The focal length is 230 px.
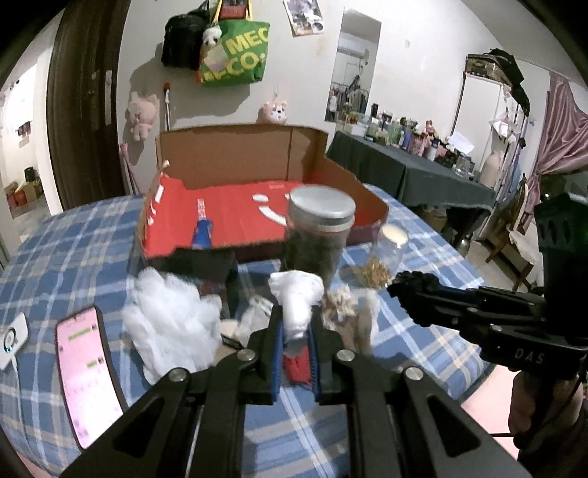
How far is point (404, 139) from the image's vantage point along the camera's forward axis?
127.5 centimetres

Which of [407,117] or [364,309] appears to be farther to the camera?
[407,117]

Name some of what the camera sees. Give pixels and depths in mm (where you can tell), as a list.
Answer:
- red scrunchie [294, 368]: 171 mm
- white mesh pouf [173, 324]
- phone [90, 375]

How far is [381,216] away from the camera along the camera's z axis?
0.344 metres

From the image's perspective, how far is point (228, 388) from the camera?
6.3 centimetres

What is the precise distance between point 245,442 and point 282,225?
313 millimetres

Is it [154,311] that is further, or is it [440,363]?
[440,363]

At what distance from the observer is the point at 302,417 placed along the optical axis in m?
0.157

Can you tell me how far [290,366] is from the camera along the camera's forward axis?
173 mm

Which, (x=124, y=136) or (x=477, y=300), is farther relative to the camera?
(x=124, y=136)

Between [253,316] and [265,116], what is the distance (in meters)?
1.213

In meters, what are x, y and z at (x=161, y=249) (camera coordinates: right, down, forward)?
(-0.175, -0.008, 0.260)

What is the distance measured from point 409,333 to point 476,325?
0.505ft

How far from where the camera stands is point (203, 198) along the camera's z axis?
416 mm

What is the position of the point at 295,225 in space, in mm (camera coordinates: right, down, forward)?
(1, -24, 182)

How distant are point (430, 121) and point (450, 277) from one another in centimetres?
178.5

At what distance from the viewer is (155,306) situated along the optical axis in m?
0.140

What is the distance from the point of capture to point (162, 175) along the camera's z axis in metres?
0.379
